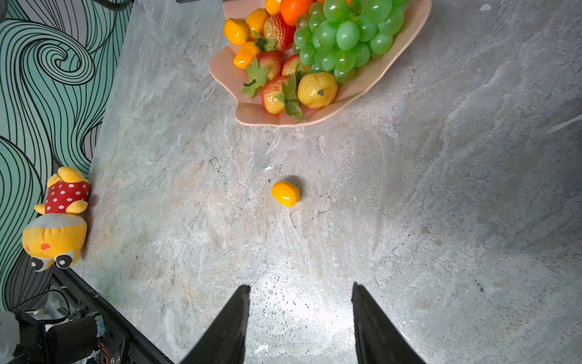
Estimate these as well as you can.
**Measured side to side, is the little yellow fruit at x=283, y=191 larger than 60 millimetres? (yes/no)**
no

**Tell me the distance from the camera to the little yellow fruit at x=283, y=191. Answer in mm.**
238

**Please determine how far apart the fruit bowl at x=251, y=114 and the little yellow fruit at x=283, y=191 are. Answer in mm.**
89

